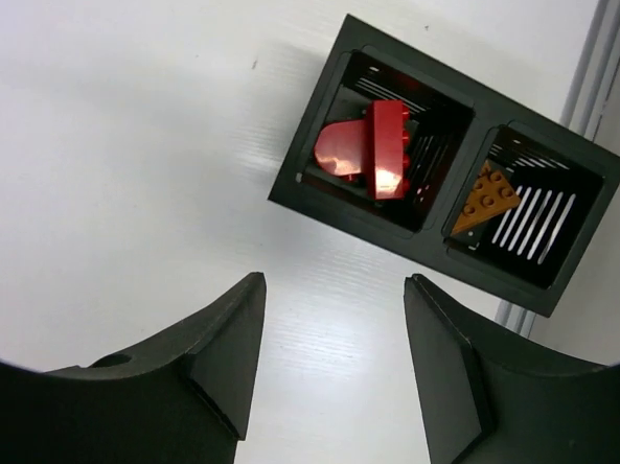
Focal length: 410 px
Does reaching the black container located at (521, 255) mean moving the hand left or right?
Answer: Easy: right.
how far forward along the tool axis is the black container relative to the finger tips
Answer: That'd be 0.090 metres.
